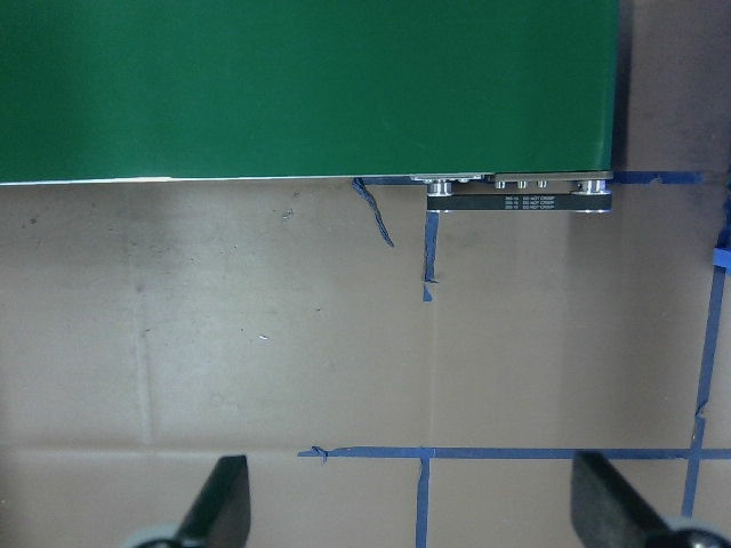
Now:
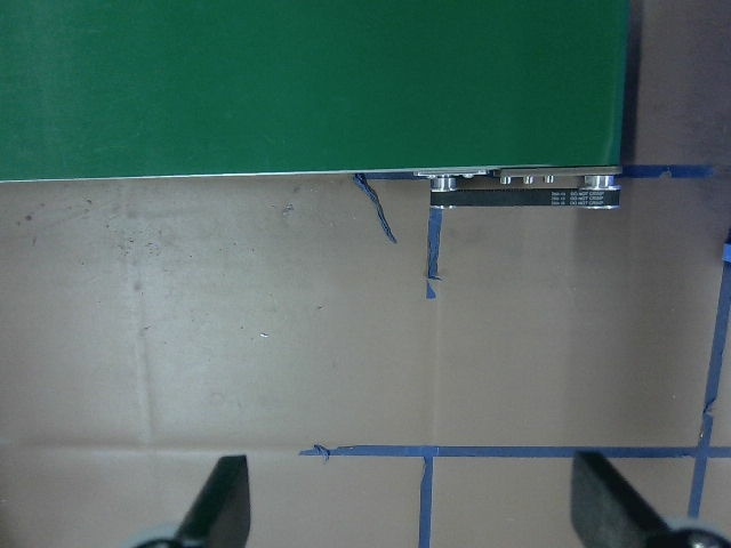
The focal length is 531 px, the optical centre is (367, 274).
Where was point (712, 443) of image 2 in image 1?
[704, 445]
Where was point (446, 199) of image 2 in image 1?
[442, 203]
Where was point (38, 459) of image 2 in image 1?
[38, 460]
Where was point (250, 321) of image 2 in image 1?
[250, 323]
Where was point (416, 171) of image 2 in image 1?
[414, 176]
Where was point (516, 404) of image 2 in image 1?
[512, 406]
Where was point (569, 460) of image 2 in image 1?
[567, 461]
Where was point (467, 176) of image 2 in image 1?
[463, 181]
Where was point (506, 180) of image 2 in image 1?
[500, 185]
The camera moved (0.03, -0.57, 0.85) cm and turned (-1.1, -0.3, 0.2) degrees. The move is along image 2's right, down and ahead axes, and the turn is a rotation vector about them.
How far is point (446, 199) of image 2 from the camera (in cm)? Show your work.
In image 1: (442, 203)
Lens distortion: small
Corrected for the turn = (442, 203) rotated by (1.1, 0.3, -0.2) degrees = (445, 192)
Disparity in y = 192 - 199 = -7 px, too small to triangulate
Estimated depth ≈ 37.6 cm
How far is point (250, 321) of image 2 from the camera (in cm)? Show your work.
In image 1: (250, 323)
Lens distortion: small
Corrected for the turn = (250, 323) rotated by (1.1, 0.3, -0.2) degrees = (253, 313)
Disparity in y = 313 - 321 = -8 px, too small to triangulate
Estimated depth ≈ 44.4 cm
